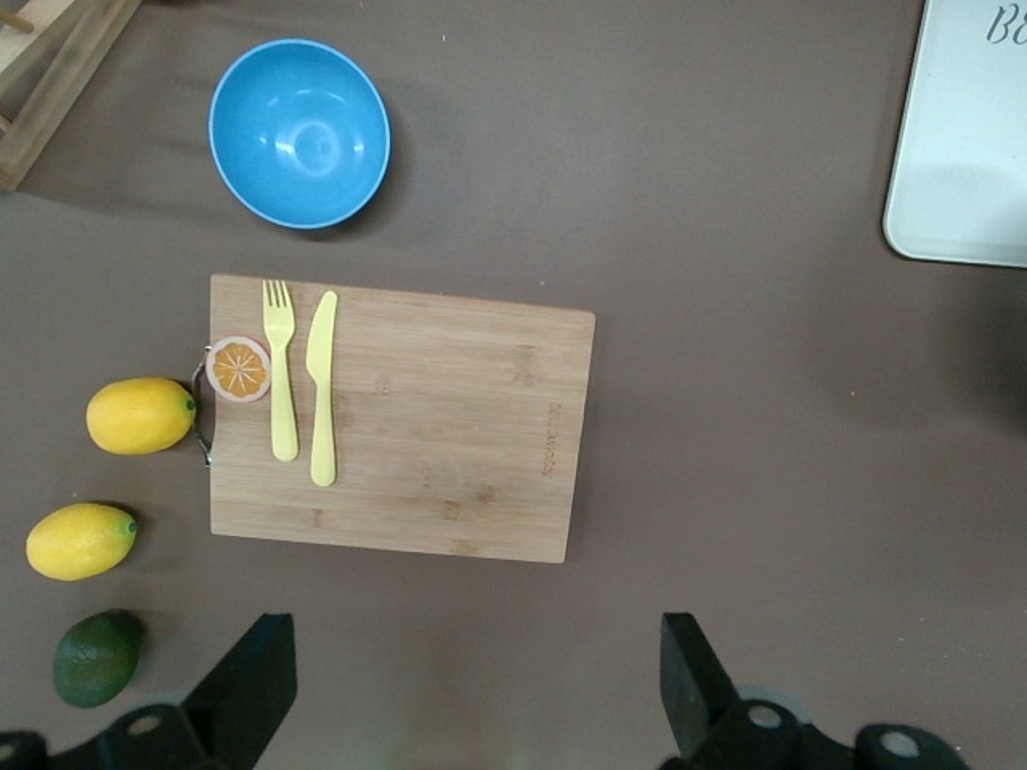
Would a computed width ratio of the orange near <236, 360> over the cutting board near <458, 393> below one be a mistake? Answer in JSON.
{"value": "no"}
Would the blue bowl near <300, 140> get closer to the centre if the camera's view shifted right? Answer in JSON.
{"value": "no"}
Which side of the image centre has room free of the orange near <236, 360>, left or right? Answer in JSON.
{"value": "right"}
